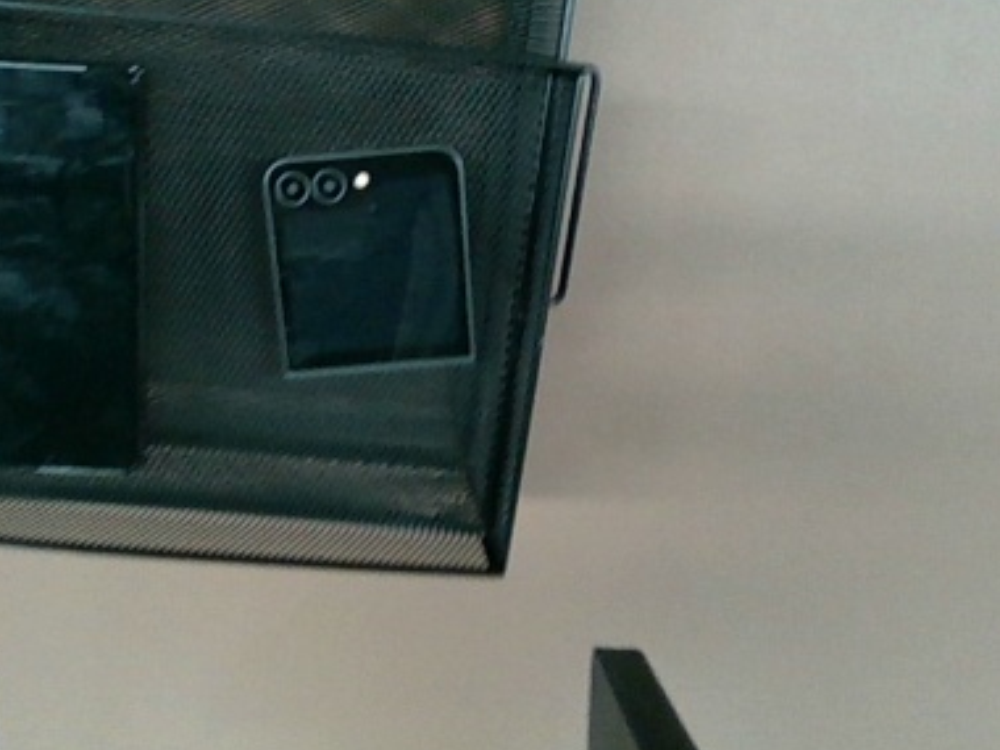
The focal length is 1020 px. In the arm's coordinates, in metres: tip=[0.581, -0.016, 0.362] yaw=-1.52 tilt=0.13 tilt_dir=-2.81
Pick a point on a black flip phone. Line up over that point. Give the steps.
Black flip phone: pixel (40, 138)
Where the gripper would land: (309, 317)
Offset right in the image ~ -0.094 m
Offset up in the image ~ 0.068 m
Image right, in the arm's axes = (cos(yaw), sin(yaw)) = (cos(-1.52), sin(-1.52)) = (0.051, -0.999)
Image up, in the arm's axes = (-sin(yaw), cos(yaw)) = (0.999, 0.051)
Move = offset right * image right + offset up * image up = -0.094 * (0.051, -0.999) + 0.068 * (0.999, 0.051) = (0.063, 0.097) m
Goal = tip + move = (0.581, -0.016) + (0.063, 0.097) = (0.644, 0.081) m
Distance to move = sqrt(0.063**2 + 0.097**2) = 0.116 m
Already lined up (within 0.02 m)? 0.116 >= 0.02, so no
